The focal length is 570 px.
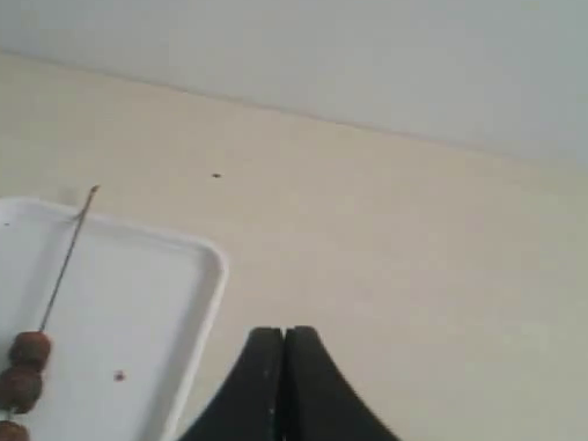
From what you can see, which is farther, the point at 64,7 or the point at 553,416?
the point at 64,7

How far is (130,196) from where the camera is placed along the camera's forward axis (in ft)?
1.48

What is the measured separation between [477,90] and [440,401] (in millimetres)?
277

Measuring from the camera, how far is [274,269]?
1.401 ft

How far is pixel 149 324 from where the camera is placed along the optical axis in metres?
0.38

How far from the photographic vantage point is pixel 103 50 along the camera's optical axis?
0.53m

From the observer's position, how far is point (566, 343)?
42.4cm

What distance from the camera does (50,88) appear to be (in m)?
0.52

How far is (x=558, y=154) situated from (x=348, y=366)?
0.32 meters

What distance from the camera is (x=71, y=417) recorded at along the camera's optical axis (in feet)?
1.09

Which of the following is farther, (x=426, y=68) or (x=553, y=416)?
(x=426, y=68)

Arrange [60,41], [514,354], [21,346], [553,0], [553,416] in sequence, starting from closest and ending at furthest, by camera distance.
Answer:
1. [21,346]
2. [553,416]
3. [514,354]
4. [553,0]
5. [60,41]

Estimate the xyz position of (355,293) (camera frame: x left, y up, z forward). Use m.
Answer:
(-0.046, -0.054, 0.424)

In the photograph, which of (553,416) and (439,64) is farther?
(439,64)

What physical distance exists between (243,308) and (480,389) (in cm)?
16.8

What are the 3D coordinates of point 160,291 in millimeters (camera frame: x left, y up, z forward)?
(93, -49, 396)

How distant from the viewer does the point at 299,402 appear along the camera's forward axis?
0.288 feet

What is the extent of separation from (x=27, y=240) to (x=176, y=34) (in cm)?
22.5

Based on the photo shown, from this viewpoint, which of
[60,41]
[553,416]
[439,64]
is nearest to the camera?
[553,416]

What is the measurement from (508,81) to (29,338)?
0.42m

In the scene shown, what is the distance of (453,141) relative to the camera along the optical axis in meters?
0.56

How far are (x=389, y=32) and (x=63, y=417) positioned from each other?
375 millimetres

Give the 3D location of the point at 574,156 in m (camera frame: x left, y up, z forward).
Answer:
(-0.268, 0.061, 0.556)
